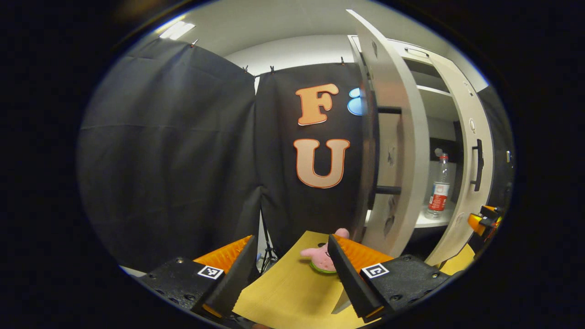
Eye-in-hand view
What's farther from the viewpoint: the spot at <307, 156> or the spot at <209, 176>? spot at <307, 156>
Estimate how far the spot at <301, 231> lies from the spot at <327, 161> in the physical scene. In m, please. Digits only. 0.550
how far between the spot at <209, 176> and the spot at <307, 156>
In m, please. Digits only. 0.535
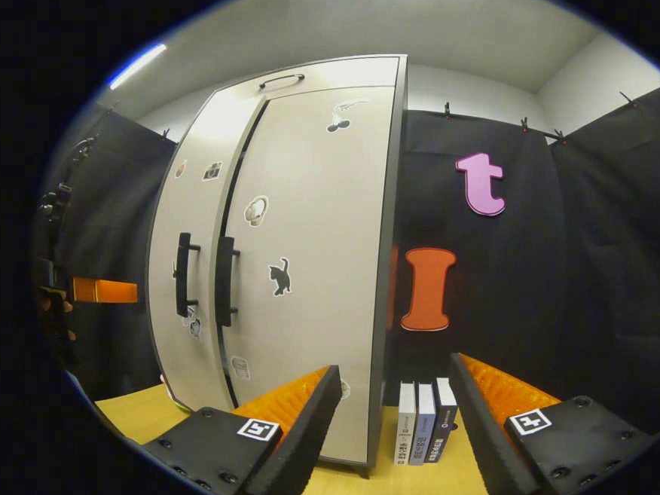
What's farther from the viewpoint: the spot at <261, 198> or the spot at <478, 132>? spot at <478, 132>
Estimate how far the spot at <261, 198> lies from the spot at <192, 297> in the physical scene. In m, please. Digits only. 0.198
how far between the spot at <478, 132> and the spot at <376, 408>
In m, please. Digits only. 1.115
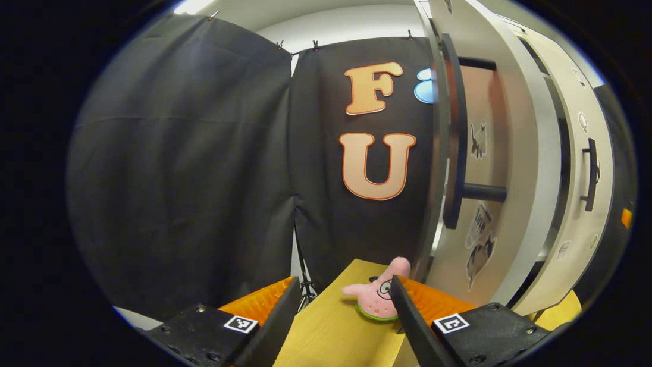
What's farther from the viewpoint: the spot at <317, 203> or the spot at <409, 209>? spot at <317, 203>
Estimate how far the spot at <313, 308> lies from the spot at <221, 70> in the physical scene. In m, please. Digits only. 1.030
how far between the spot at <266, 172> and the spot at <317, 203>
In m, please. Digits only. 0.284
